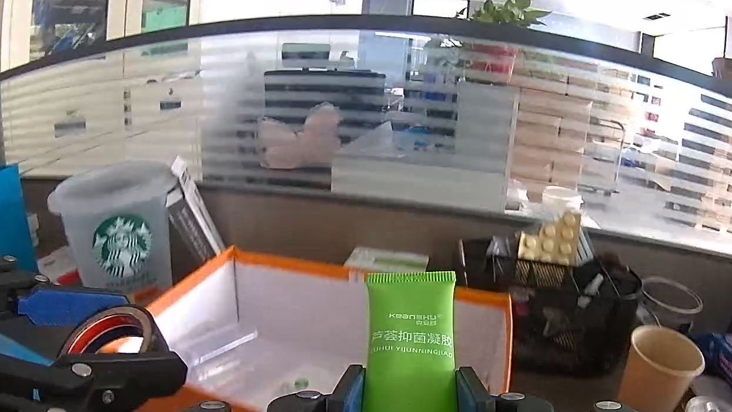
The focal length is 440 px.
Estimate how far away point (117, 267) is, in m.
0.404
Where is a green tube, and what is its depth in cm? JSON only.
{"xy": [410, 382], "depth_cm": 12.1}
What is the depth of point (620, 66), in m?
0.413
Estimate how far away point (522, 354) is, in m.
0.460
